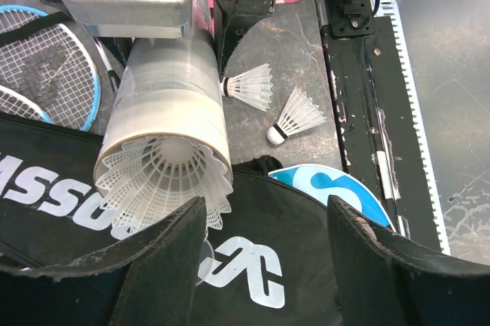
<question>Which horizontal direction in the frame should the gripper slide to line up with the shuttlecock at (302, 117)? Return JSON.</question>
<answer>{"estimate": "right"}</answer>
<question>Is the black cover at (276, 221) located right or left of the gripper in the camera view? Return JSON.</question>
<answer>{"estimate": "right"}</answer>
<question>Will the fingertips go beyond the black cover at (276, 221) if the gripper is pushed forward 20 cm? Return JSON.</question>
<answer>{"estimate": true}</answer>
